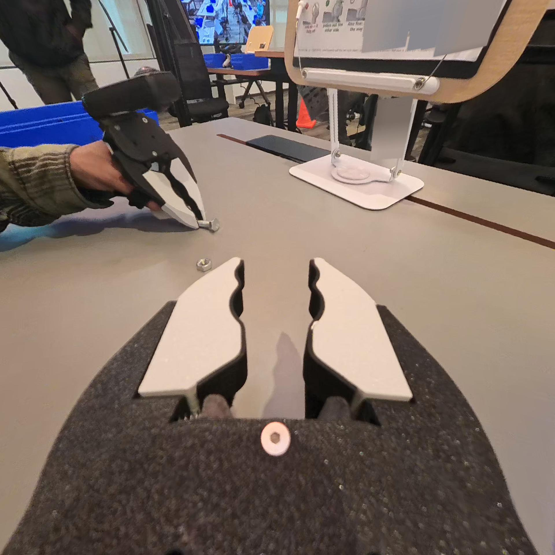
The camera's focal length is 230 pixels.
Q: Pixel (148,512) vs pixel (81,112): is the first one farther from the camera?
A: No.
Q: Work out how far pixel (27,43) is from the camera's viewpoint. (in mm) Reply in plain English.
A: In camera coordinates, pixel (27,43) has a depth of 1388 mm.
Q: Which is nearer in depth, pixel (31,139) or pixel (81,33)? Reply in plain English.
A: Between pixel (81,33) and pixel (31,139), the nearer to the camera turns out to be pixel (31,139).
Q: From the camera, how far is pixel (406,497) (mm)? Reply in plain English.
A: The estimated depth of pixel (406,497) from the camera is 42 mm.
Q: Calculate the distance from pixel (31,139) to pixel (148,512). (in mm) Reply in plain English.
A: Measured point to point, pixel (31,139) and pixel (148,512) are 581 mm apart.
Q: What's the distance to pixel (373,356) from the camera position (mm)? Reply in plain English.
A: Seen from the camera, pixel (373,356) lies at a depth of 72 mm.
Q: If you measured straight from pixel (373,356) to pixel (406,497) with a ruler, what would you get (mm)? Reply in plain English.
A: The 3D distance between pixel (373,356) and pixel (406,497) comes to 34 mm.
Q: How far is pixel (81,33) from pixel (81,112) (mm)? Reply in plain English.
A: Pixel (81,112) lies at a distance from pixel (81,33) of about 1706 mm.
